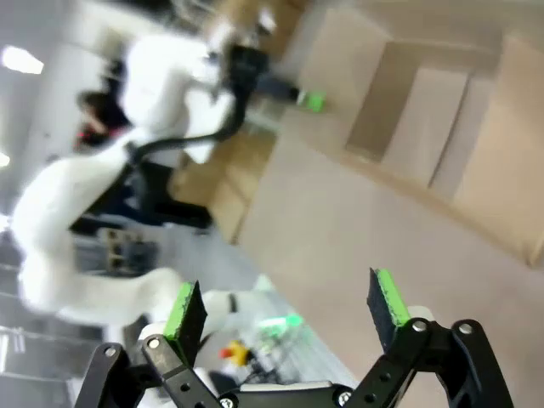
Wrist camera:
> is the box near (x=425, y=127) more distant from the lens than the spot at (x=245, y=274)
No
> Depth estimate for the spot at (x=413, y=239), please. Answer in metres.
Its depth is about 0.492 metres.
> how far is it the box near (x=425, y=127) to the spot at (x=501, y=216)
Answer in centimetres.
They're about 27.4 centimetres apart.
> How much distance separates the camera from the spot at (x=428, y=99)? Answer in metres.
Its depth is about 0.498 metres.
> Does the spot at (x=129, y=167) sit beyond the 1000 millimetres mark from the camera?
No
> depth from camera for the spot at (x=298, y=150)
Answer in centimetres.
I'd estimate 78.4 centimetres.
